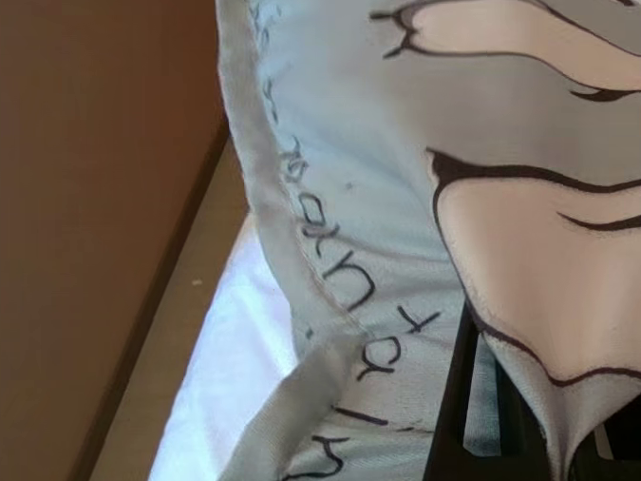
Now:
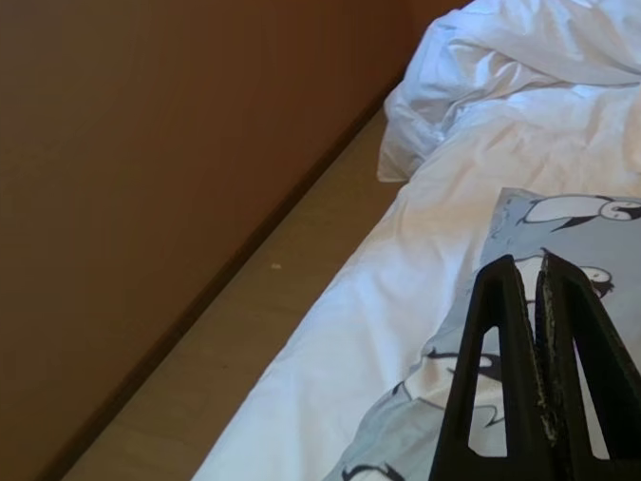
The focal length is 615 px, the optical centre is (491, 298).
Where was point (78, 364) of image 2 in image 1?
[28, 446]
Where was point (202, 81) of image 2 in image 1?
[41, 121]
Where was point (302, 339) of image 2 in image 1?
[198, 361]
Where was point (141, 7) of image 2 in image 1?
out of view
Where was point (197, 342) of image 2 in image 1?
[144, 383]
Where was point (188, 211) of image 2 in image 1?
[82, 259]
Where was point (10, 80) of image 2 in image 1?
out of view
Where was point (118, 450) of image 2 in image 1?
out of view
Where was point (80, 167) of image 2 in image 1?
out of view
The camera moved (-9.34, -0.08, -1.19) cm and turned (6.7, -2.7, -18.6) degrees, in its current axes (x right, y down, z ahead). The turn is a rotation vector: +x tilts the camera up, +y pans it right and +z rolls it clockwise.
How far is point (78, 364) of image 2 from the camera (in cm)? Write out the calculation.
Match in image 1: (28, 446)
Lens distortion: too large to triangulate
Depth by eye ≈ 125.2 cm
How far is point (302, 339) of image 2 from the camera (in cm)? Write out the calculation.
Match in image 1: (198, 361)
Lens distortion: small
With the camera's turn undone = (198, 361) rotated by (-6.7, 2.7, 18.6) degrees = (214, 340)
Shift in x = 214 - 302 = -88 px
Pixels from centre = 214 - 491 = -277 px
Depth = (focal length * move right - pixels from centre * move ahead) / shift = (615 * (-9.34) - (-277) * (-1.19)) / (-88) = (-5744.1 - 329.63) / (-88) = -6073.73 / (-88) = 69.0 cm
